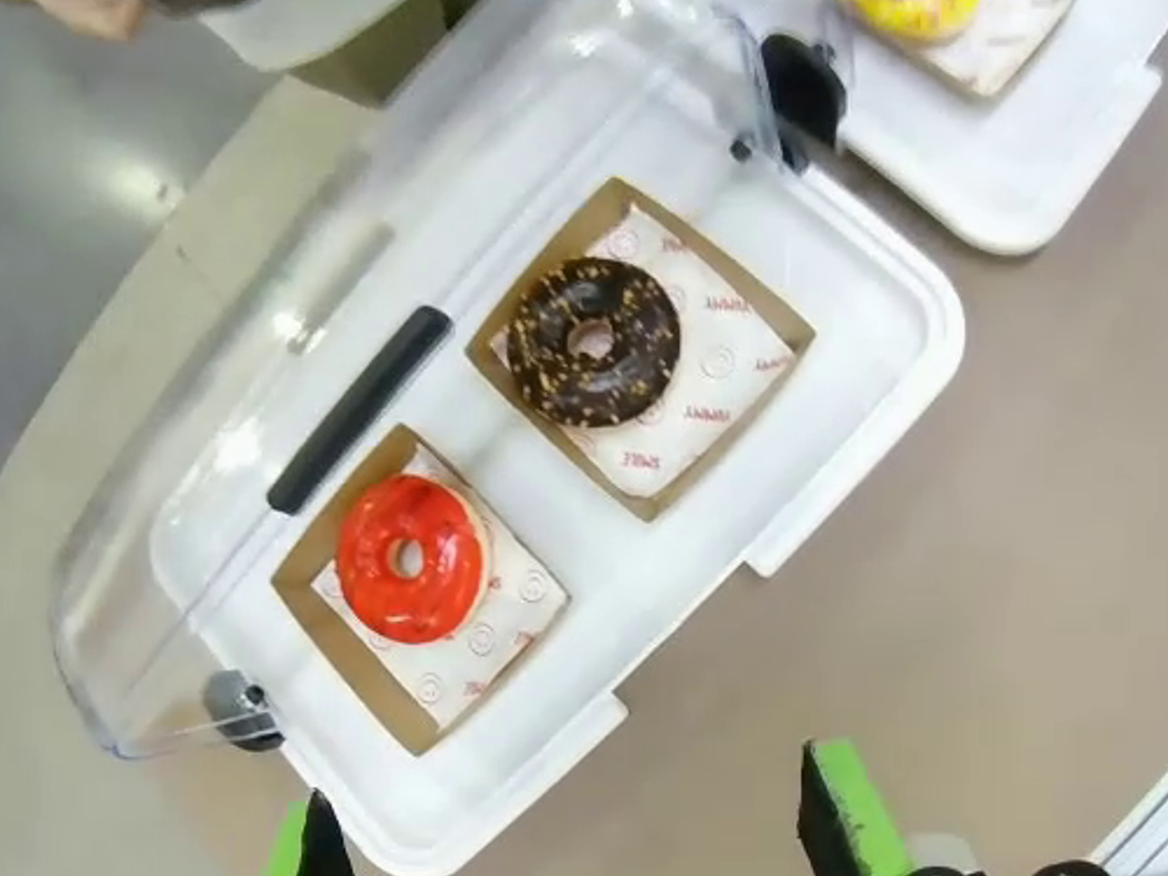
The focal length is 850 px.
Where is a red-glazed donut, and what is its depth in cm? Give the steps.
Location: (407, 603)
Edge pixels: (376, 632), (448, 488)
Size in the image = sqrt((448 - 376)^2 + (632 - 488)^2) = 161 px
Physical size: about 9.1 cm
Depth = focal length * physical size / size in the image = 850 * 9.1 / 161 = 48.0 cm
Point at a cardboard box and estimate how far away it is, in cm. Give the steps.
Location: (615, 199)
Edge pixels: (533, 259), (742, 435)
Size in the image = sqrt((742 - 533)^2 + (435 - 259)^2) = 273 px
Physical size: about 14.9 cm
Depth = focal length * physical size / size in the image = 850 * 14.9 / 273 = 46.4 cm
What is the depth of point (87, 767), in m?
1.771
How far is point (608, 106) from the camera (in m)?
0.445
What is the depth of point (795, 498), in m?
0.404
